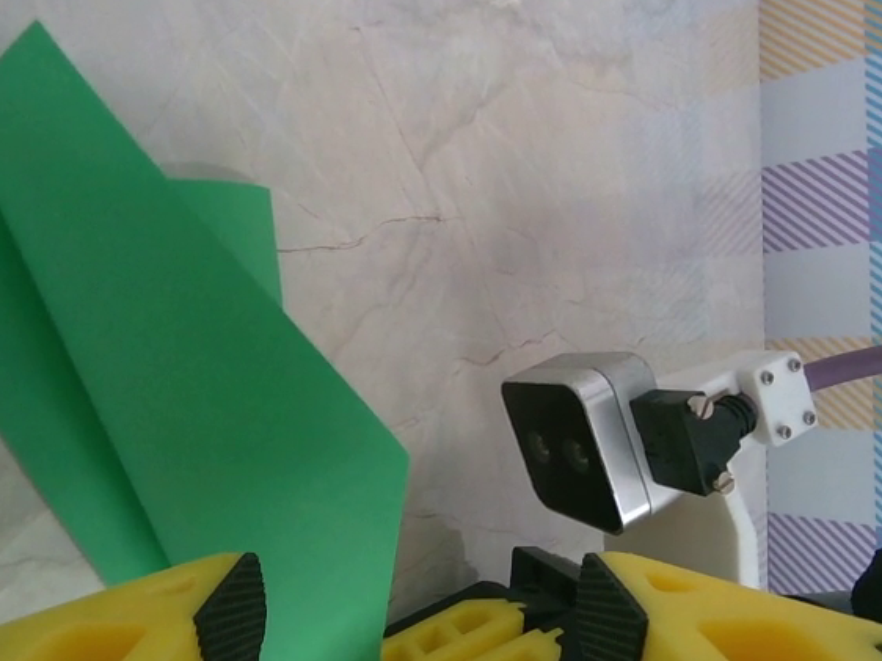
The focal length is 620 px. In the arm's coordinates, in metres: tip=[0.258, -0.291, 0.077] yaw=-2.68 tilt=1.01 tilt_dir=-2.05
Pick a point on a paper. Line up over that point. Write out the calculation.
Paper: pixel (189, 429)
Going straight down, the gripper lands at: (255, 547)
Error right in the picture ≈ -0.012 m
Error up in the picture ≈ 0.023 m
Picture right, in the arm's axes = (cos(yaw), sin(yaw)) = (cos(-2.68), sin(-2.68)) = (-0.895, -0.445)
Picture up, in the arm's axes = (-sin(yaw), cos(yaw)) = (0.445, -0.895)
Move = error right × picture right + error up × picture up = -0.012 × (-0.895, -0.445) + 0.023 × (0.445, -0.895) = (0.021, -0.015) m
Target = tip + move = (0.258, -0.291) + (0.021, -0.015) = (0.279, -0.306) m
Length of the move = √(0.021² + (-0.015)²) = 0.026 m
Lined up before moving (within 0.02 m)? 0.026 ≥ 0.02, so no
